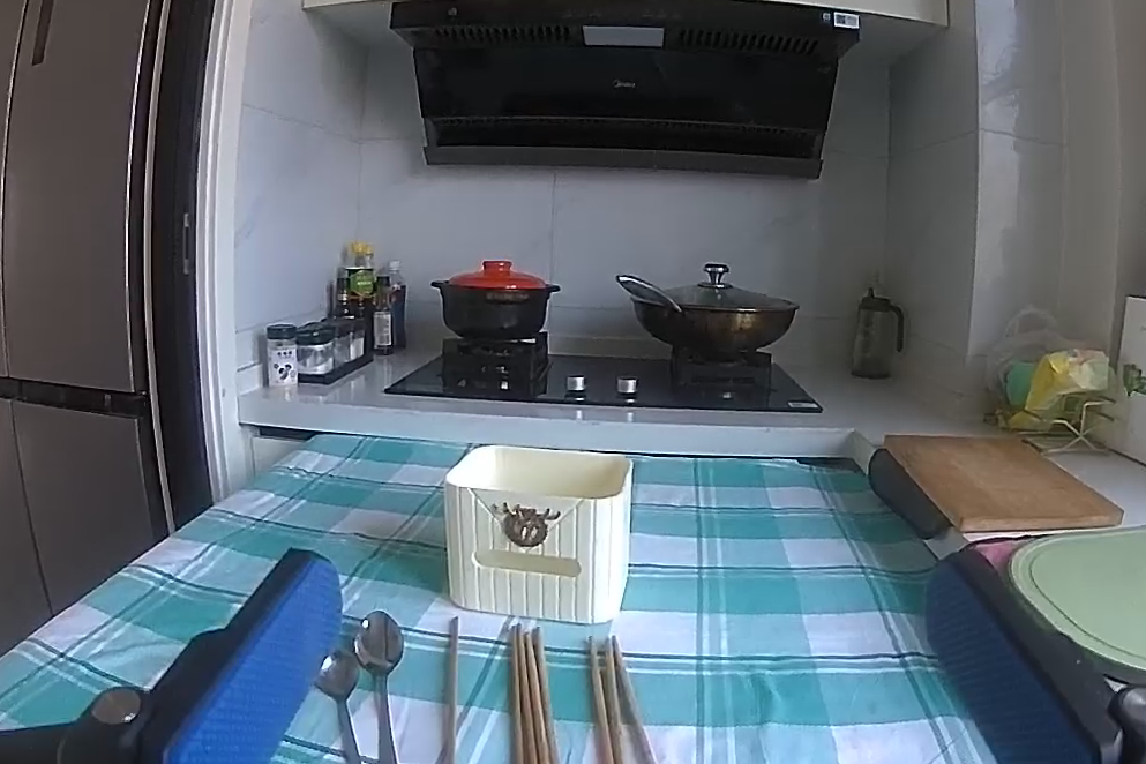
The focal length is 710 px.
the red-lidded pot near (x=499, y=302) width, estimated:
8 inches
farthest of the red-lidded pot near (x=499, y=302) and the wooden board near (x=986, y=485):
The red-lidded pot
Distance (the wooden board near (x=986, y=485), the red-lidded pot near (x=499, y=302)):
36 inches
